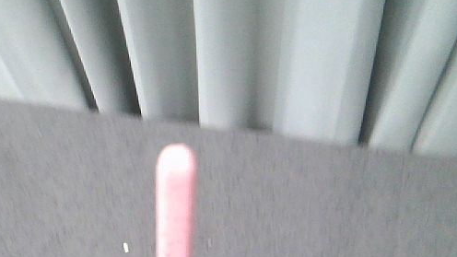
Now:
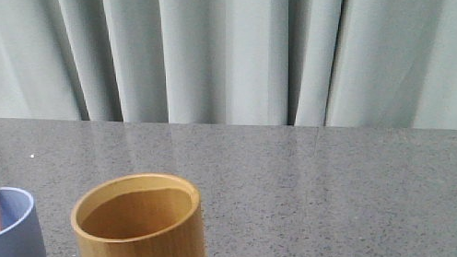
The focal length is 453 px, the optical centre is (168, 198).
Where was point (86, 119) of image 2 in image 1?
[93, 107]
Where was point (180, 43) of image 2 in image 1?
[220, 30]
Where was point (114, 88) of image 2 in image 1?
[128, 68]
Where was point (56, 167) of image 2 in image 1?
[60, 206]
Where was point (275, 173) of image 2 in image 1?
[348, 248]
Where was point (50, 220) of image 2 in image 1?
out of view
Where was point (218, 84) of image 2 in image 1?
[269, 78]
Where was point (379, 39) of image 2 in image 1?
out of view
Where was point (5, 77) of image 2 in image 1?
out of view
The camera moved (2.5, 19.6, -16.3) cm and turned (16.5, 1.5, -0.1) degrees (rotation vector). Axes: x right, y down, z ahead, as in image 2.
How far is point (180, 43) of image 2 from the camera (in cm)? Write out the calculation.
Match in image 1: (220, 30)
Lens distortion: small
With the camera's turn undone = (220, 30) rotated by (-16.5, -1.5, 0.1) degrees = (205, 168)
Shift in y = 168 - 43 = 125 px
Pixels from centre = 168 - 198 = -30 px
Depth = (focal length · move down - pixels from centre · move ahead) / shift = (453 · 19.6 - (-30) · (-16.3)) / 125 = (8878.8 - 489) / 125 = 8389.8 / 125 = 67.1 cm
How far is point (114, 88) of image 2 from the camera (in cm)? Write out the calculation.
Match in image 1: (128, 68)
Lens distortion: small
With the camera's turn undone = (128, 68) rotated by (-16.5, -1.5, 0.1) degrees = (118, 202)
Shift in y = 202 - 88 = 114 px
Pixels from centre = 202 - 198 = 4 px
Depth = (focal length · move down - pixels from centre · move ahead) / shift = (453 · 19.6 - 4 · (-16.3)) / 114 = (8878.8 - (-65.2)) / 114 = 8944 / 114 = 78.5 cm
